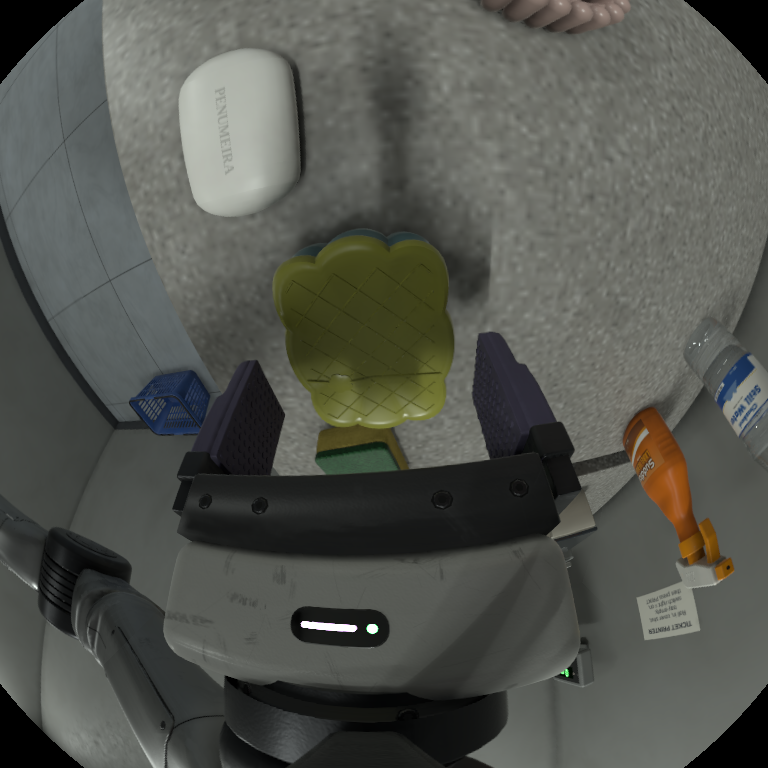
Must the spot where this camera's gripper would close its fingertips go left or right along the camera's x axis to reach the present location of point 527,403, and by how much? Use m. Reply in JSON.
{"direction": "right", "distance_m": 0.051}

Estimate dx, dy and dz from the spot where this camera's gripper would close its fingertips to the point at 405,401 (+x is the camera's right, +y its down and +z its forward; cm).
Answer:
(1.9, 1.3, 3.7)

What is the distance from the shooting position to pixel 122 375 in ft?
4.370

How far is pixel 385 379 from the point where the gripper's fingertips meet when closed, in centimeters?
2.6

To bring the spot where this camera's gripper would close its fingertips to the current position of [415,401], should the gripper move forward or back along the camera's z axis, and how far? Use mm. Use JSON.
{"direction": "forward", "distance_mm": 37}

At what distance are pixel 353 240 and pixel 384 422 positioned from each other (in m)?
0.110

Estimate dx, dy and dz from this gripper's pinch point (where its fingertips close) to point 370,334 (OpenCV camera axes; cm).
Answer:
(0.0, -2.1, 0.5)

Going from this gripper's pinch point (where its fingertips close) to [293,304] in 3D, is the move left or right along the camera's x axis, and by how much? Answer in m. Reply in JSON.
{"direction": "left", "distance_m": 0.034}

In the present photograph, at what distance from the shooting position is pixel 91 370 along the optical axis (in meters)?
1.289

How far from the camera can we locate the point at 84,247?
2.513 feet

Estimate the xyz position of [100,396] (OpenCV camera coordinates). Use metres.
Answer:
(-2.114, 0.093, 1.461)

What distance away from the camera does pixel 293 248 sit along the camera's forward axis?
147mm

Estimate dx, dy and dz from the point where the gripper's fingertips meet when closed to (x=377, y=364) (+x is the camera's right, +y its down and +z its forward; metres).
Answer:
(0.003, -0.007, 0.017)

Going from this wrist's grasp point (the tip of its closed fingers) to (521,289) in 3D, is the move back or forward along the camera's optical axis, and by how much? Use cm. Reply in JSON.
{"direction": "forward", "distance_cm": 3.4}

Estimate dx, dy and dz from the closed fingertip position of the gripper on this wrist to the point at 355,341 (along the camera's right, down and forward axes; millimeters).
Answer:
(-7, -18, 7)

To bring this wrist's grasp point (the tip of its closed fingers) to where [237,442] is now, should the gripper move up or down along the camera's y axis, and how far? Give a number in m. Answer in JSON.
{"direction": "down", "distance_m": 0.024}

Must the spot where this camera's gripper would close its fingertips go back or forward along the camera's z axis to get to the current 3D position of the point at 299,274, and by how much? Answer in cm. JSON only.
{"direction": "back", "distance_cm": 1.7}

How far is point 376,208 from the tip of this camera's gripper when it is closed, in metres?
0.089

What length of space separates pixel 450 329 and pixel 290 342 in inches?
3.03

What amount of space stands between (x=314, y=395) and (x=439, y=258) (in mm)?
99
